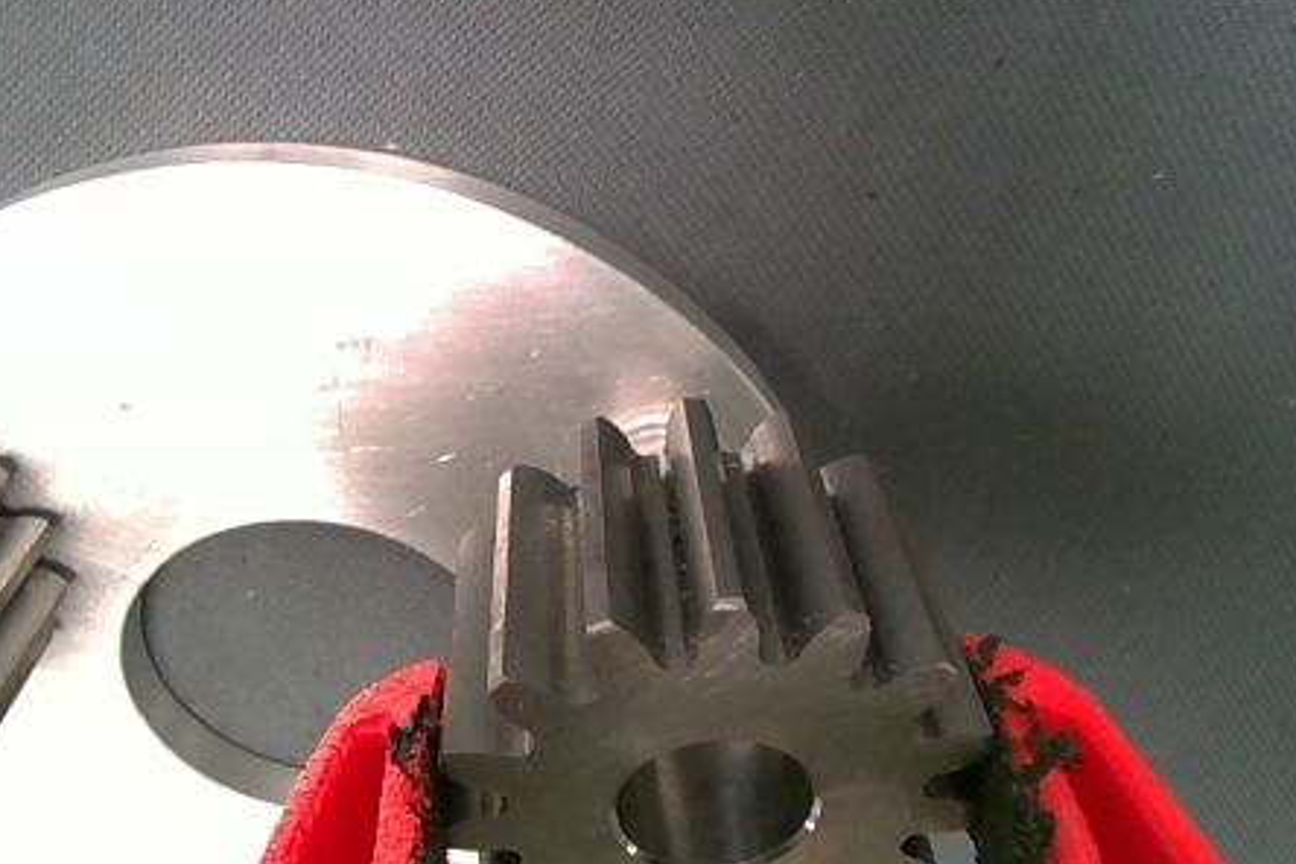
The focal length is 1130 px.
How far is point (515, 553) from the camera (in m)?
0.084
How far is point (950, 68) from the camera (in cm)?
11.8
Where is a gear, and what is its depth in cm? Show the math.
Pixel: (713, 713)
Endpoints: (455, 659), (978, 704)
Apparent span = √((978 - 455)² + (704 - 659)²) = 525 px
Real span ≈ 3.9 cm
Depth = focal length · real span / apparent span = 1130 · 3.9 / 525 = 8.4 cm
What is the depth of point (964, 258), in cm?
12.8
